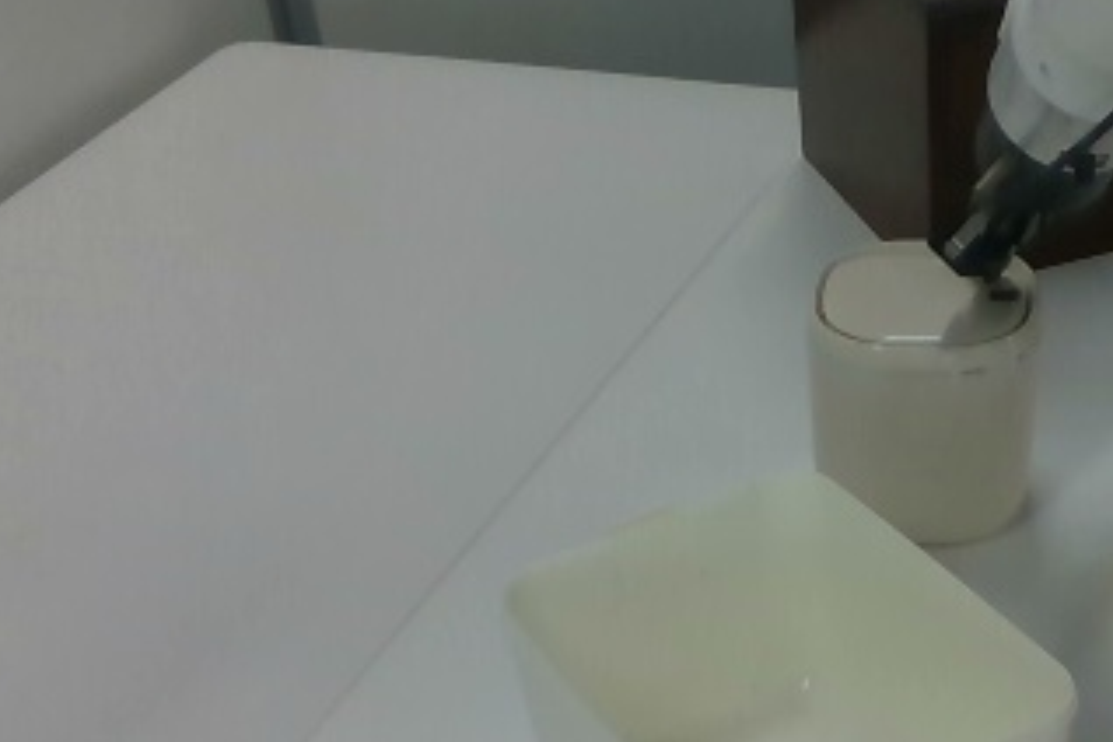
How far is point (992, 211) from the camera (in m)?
1.111
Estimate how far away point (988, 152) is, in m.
1.081
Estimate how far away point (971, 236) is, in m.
1.119
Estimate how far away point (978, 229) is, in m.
1.117
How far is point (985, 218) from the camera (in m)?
1.115
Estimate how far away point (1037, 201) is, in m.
1.081
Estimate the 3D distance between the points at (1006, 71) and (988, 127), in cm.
5.8
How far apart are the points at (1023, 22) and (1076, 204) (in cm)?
12.3
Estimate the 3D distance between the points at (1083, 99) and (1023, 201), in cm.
10.7
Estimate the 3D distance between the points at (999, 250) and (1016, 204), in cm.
8.6
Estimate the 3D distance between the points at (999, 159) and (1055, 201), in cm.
3.6
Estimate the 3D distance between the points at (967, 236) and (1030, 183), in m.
0.060
